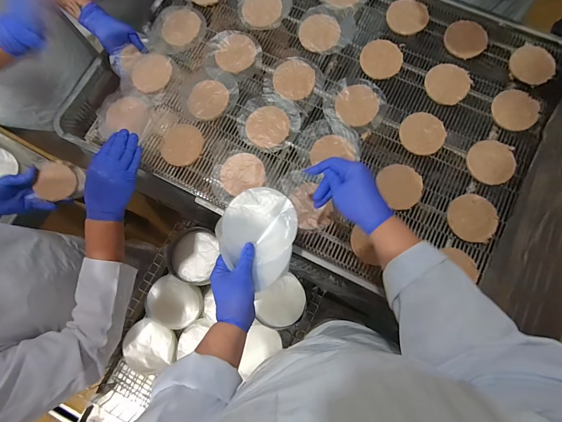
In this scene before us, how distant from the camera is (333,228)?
21.93 inches

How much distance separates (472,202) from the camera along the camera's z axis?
0.559 m

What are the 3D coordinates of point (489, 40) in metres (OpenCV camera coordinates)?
(0.444, -0.363, 0.648)

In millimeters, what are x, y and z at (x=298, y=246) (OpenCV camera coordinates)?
(32, 65, 551)

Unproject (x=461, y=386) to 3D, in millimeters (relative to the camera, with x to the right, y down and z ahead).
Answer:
(120, 117, 203)

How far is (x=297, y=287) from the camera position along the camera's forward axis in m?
0.768

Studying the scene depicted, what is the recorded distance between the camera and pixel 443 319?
350 mm

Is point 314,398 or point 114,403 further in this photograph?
point 114,403

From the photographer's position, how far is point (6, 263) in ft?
1.644

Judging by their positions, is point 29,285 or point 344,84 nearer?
point 29,285

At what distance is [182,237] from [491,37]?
2.783 feet

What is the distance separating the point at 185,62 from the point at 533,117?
0.702 m

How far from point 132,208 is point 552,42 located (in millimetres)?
1633

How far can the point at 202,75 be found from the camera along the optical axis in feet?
2.086

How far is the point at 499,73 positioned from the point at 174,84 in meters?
0.736

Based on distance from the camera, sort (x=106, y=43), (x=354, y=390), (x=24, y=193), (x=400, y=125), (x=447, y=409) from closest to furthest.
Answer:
1. (x=447, y=409)
2. (x=354, y=390)
3. (x=400, y=125)
4. (x=24, y=193)
5. (x=106, y=43)

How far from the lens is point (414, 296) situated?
37.2 cm

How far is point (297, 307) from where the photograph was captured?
77.2 centimetres

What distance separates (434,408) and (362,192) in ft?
0.923

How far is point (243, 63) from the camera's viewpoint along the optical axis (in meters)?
0.640

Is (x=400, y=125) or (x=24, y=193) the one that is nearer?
(x=400, y=125)

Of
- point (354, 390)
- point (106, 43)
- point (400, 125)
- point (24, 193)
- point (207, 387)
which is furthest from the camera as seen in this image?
point (106, 43)

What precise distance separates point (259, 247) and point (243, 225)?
4.4 centimetres
